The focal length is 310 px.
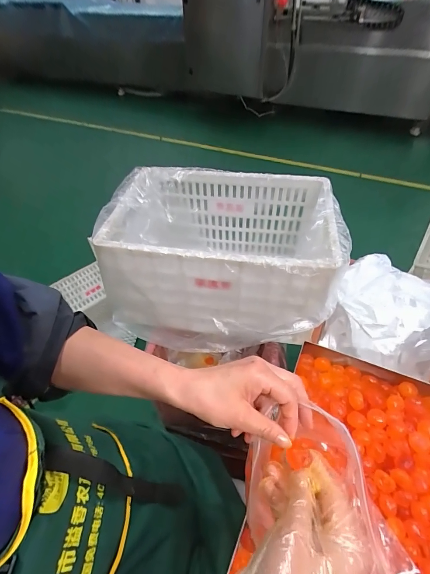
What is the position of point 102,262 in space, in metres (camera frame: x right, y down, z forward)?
(-0.225, -0.049, 0.617)

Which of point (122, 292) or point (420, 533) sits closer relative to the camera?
point (420, 533)

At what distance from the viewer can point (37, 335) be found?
330 mm

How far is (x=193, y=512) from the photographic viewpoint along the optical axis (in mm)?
480

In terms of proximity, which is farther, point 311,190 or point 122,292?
point 311,190

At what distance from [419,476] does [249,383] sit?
0.30 metres

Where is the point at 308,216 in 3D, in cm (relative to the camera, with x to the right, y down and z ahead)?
(23.9, -18.1, 78.6)

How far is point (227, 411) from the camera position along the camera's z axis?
29.2 centimetres

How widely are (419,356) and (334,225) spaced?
1.323 feet

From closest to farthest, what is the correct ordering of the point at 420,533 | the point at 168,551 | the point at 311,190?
the point at 420,533, the point at 168,551, the point at 311,190

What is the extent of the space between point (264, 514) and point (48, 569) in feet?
0.72

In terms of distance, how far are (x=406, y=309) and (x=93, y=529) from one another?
0.67m

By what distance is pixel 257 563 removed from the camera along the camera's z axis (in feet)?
0.74

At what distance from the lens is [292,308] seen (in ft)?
2.06

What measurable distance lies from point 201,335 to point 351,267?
1.309ft

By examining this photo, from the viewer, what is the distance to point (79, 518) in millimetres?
341

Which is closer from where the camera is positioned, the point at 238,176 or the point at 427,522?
the point at 427,522

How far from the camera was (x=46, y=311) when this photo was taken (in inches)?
13.54

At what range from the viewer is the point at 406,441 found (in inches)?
17.00

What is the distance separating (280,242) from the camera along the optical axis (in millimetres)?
885

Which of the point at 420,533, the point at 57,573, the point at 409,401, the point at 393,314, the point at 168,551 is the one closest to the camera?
the point at 57,573

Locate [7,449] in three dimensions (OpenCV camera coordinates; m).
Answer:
(-0.159, 0.124, 0.235)

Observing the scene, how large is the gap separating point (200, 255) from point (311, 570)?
43.9 cm
